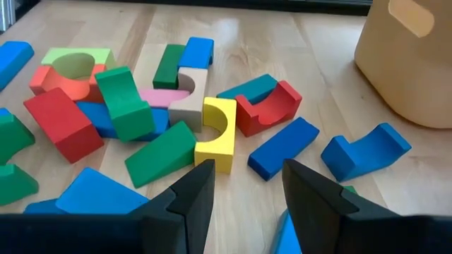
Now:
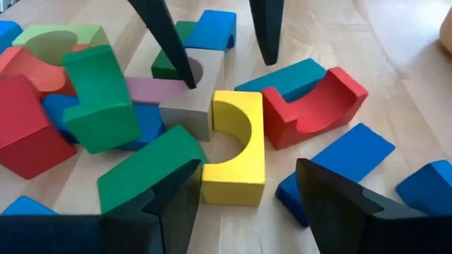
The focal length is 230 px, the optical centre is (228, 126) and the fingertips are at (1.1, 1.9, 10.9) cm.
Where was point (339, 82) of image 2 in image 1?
[284, 91]
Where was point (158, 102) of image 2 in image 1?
[167, 106]
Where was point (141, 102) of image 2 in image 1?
[154, 106]
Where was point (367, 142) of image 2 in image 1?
[303, 129]
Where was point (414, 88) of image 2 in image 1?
[337, 94]
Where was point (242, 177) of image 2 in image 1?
[220, 150]
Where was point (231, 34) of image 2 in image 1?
[211, 56]
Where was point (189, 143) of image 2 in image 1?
[189, 134]
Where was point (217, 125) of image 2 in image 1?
[205, 121]
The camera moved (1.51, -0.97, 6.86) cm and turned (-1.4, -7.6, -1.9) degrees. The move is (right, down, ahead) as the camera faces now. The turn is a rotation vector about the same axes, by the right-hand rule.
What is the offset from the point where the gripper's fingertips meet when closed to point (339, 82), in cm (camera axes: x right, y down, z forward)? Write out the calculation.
Match in image 1: (284, 91)
Lens distortion: small
Corrected for the turn = (284, 91) rotated by (1.4, 7.6, 1.9) degrees = (319, 86)
Shift in x = 319 - 339 = -20 px
Pixels from centre = 319 - 228 = 91 px
Depth = (focal length × move right - pixels from centre × move ahead) / shift = (230 × 1.51 - 91 × 6.86) / (-20) = (347.3 - 624.26) / (-20) = -276.96 / (-20) = 13.8 cm
Right of the camera = (x - centre x) × depth / focal length = (339 - 228) × 13.8 / 230 = 6.7 cm
Down from the camera = (y - centre y) × depth / focal length = (82 - 126) × 13.8 / 230 = -2.6 cm
Offset = (right, down, depth) - fingertips = (6.7, -2.6, 13.8) - (1.1, 1.9, 10.9) = (5.6, -4.5, 2.9) cm
Between the fingers? no
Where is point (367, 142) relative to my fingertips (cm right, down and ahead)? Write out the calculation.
Match in image 1: (303, 129)
Lens distortion: small
Corrected for the turn = (303, 129) rotated by (1.4, 7.6, 1.9) degrees = (338, 127)
Shift in x = 338 - 367 = -29 px
Pixels from centre = 338 - 228 = 110 px
Depth = (focal length × move right - pixels from centre × move ahead) / shift = (230 × 1.51 - 110 × 6.86) / (-29) = (347.3 - 754.6) / (-29) = -407.3 / (-29) = 14.0 cm
Right of the camera = (x - centre x) × depth / focal length = (367 - 228) × 14.0 / 230 = 8.5 cm
Down from the camera = (y - centre y) × depth / focal length = (142 - 126) × 14.0 / 230 = 1.0 cm
Offset = (right, down, depth) - fingertips = (8.5, 1.0, 14.0) - (1.1, 1.9, 10.9) = (7.4, -0.9, 3.1) cm
Between the fingers? no
